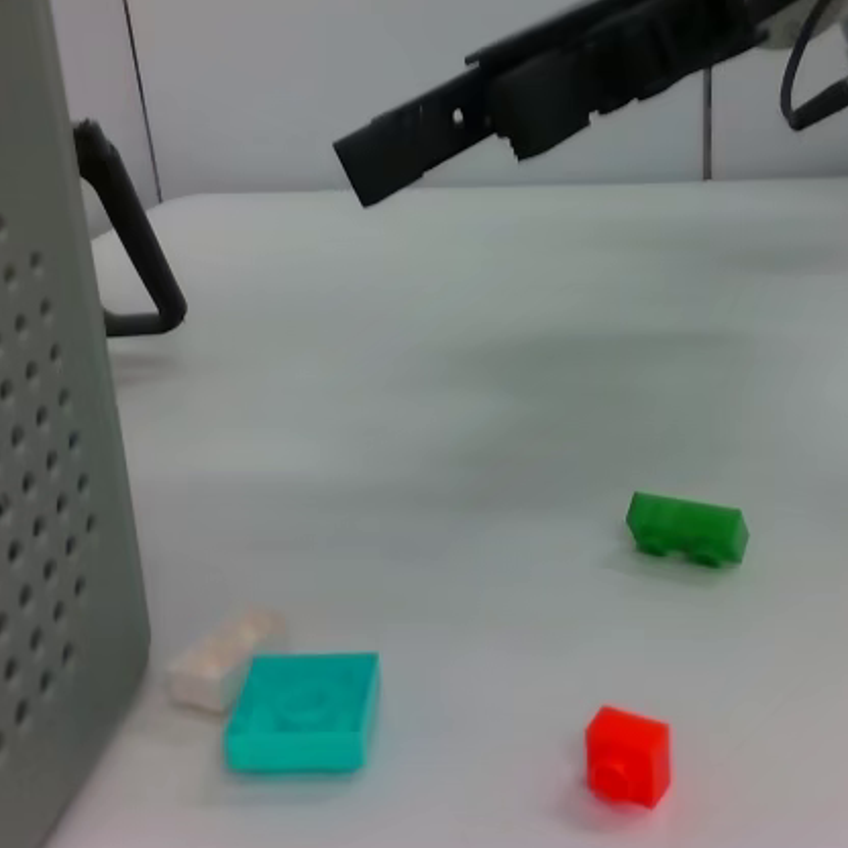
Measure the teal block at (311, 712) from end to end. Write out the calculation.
Actual span ≈ 3.3 cm
Opposite edges: (233, 712), (376, 712)
Span in pixels = 376 − 233 = 143 px
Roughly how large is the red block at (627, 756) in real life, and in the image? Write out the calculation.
Actual span ≈ 1.8 cm
Opposite edges: (627, 714), (627, 802)
Span in pixels = 802 − 714 = 88 px
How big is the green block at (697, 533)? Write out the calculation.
Actual span ≈ 3.4 cm
Opposite edges: (626, 521), (746, 542)
Span in pixels = √((746 − 626)² + (542 − 521)²) = 122 px
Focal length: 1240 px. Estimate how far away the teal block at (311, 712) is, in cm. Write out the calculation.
Depth = focal length × actual span ÷ span in pixels = 1240 × 3.3 ÷ 143 = 28.6 cm
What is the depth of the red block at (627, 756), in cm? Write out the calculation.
Depth = focal length × actual span ÷ span in pixels = 1240 × 1.8 ÷ 88 = 25.4 cm
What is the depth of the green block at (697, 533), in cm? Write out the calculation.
Depth = focal length × actual span ÷ span in pixels = 1240 × 3.4 ÷ 122 = 34.6 cm
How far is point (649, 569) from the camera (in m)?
0.357
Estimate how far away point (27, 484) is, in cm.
25.6
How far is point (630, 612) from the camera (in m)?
0.337
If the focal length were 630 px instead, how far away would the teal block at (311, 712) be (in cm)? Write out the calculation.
Depth = focal length × actual span ÷ span in pixels = 630 × 3.3 ÷ 143 = 14.5 cm
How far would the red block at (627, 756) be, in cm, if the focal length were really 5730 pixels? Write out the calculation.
Depth = focal length × actual span ÷ span in pixels = 5730 × 1.8 ÷ 88 = 117.2 cm
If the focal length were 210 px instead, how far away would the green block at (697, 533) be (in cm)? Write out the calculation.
Depth = focal length × actual span ÷ span in pixels = 210 × 3.4 ÷ 122 = 5.9 cm
